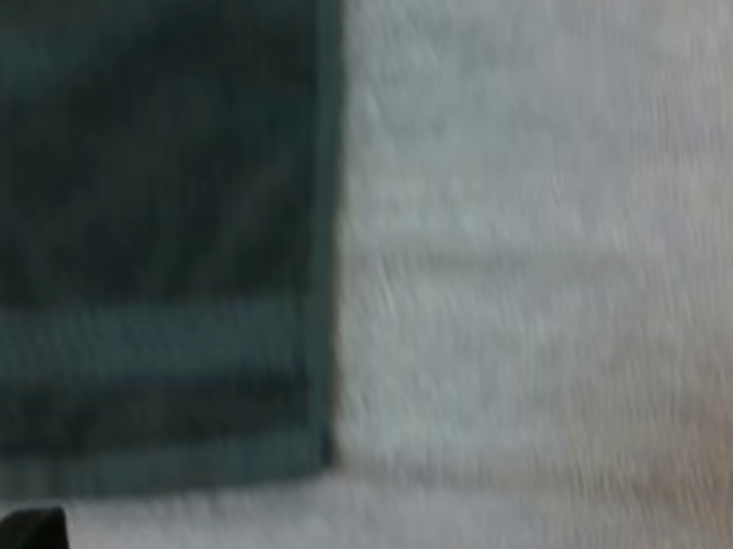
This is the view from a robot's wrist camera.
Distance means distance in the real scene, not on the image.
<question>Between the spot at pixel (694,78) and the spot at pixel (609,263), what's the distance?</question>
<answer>6.7 cm.</answer>
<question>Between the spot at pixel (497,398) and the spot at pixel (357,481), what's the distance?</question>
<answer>5.5 cm.</answer>
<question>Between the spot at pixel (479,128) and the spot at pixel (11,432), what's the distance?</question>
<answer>20.1 cm.</answer>
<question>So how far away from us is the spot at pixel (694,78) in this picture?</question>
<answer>36.7 cm.</answer>
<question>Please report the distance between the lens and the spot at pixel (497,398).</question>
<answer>36.1 cm.</answer>
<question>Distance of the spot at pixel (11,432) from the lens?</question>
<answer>39.9 cm.</answer>
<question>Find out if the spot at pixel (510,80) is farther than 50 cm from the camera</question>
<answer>No.</answer>
